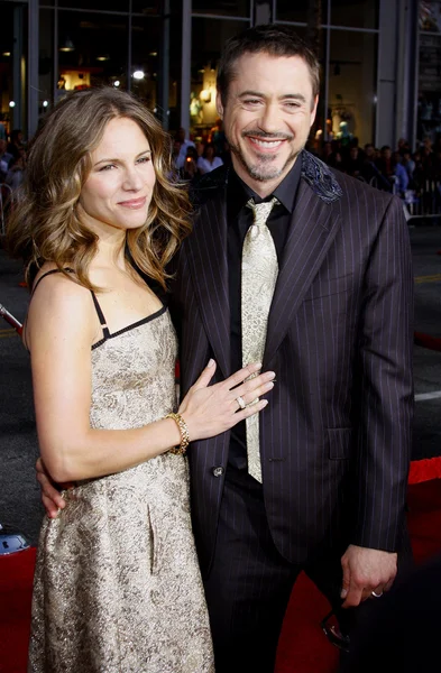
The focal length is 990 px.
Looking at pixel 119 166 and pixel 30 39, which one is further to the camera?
pixel 30 39

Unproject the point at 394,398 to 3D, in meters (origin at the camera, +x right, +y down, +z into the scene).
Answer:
(0.47, 0.17, 2.68)

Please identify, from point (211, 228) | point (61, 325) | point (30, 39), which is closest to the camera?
point (61, 325)

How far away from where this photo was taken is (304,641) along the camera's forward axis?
413cm

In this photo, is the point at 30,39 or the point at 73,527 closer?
the point at 73,527

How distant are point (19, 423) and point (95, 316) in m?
4.72

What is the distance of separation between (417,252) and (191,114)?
32.7ft

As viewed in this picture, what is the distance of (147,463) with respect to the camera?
8.72ft

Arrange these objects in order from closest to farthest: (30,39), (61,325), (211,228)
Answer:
1. (61,325)
2. (211,228)
3. (30,39)

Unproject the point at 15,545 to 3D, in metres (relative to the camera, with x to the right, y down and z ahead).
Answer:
(-1.00, 1.02, 4.85)

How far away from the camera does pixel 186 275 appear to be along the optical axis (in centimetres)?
290

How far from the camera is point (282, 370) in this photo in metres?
2.78

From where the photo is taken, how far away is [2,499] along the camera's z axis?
5.63 metres

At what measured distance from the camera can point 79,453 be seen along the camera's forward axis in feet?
8.12

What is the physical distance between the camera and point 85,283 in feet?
8.39

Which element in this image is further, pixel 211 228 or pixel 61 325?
pixel 211 228

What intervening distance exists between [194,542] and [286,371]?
55 centimetres

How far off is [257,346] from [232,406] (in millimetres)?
208

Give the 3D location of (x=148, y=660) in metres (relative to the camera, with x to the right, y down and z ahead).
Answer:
(-0.19, 0.85, 2.61)

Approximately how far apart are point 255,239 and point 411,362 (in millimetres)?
559

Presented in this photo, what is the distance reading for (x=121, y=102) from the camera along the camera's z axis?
8.86 ft

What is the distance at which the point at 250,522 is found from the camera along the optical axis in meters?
2.86

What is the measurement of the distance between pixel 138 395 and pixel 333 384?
1.79ft
